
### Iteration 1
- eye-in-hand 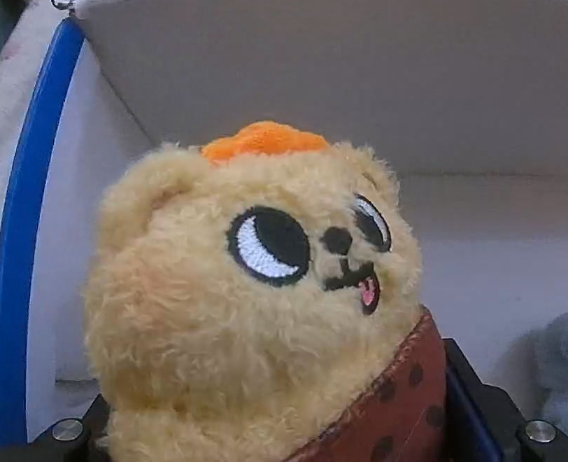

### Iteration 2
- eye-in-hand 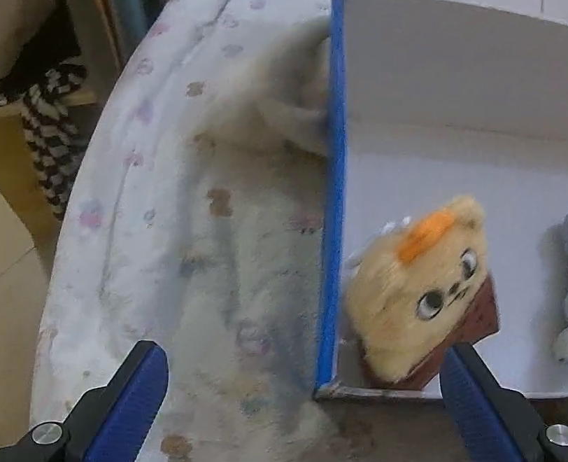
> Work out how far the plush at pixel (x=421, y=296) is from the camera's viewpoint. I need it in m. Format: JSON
{"value_m": 0.188}
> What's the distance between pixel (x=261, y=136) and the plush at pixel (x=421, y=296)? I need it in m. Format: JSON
{"value_m": 0.219}
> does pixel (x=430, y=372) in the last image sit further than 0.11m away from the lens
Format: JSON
{"value": true}
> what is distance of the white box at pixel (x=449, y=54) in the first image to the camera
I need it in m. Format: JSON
{"value_m": 0.131}
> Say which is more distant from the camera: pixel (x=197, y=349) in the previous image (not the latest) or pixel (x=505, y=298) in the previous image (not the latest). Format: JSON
{"value": "pixel (x=505, y=298) in the previous image (not the latest)"}
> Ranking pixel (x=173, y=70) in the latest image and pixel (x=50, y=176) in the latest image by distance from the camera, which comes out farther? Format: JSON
{"value": "pixel (x=50, y=176) in the latest image"}
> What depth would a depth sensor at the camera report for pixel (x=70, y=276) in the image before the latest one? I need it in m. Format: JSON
{"value_m": 0.117}
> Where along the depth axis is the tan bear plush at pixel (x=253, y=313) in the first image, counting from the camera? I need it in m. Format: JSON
{"value_m": 0.066}
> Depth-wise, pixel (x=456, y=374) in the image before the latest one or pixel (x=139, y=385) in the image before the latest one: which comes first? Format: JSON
{"value": "pixel (x=139, y=385) in the image before the latest one"}
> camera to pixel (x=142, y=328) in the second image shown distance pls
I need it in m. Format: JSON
{"value_m": 0.264}
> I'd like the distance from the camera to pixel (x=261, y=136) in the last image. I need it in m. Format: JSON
{"value_m": 0.359}
